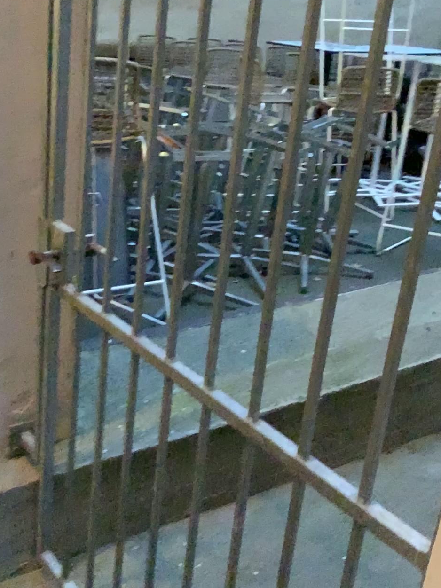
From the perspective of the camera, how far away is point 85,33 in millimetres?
1678

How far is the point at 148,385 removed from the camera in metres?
2.39

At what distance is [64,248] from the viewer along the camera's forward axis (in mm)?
1845

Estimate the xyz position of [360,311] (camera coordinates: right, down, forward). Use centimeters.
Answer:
(63, 8, 342)

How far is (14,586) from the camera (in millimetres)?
2069

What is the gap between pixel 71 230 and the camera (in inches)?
70.6

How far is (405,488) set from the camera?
2713 millimetres

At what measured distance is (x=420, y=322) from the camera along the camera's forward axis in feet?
10.6

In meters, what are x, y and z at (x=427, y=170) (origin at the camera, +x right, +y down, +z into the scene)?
(0.29, -0.17, 1.05)

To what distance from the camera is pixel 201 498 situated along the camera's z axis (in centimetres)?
228

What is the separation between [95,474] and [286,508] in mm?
1046

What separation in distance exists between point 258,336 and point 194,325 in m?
1.89

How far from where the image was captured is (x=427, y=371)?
326cm

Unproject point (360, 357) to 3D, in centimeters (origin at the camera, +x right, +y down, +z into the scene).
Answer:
(55, 25, 299)
